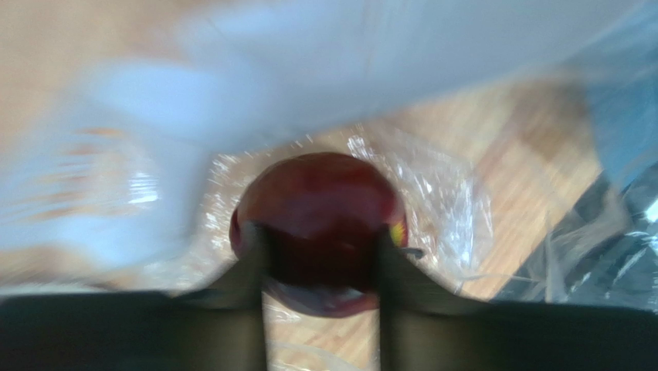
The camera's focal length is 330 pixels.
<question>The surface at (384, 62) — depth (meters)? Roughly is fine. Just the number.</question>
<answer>0.17</answer>
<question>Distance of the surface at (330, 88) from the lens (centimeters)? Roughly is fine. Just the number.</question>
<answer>18</answer>
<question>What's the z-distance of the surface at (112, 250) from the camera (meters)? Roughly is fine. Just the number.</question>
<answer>0.20</answer>
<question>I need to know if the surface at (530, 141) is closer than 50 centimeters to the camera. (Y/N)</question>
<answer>Y</answer>
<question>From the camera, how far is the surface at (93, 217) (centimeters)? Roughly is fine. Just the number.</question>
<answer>20</answer>
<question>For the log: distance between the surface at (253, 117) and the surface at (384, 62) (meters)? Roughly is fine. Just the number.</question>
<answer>0.08</answer>
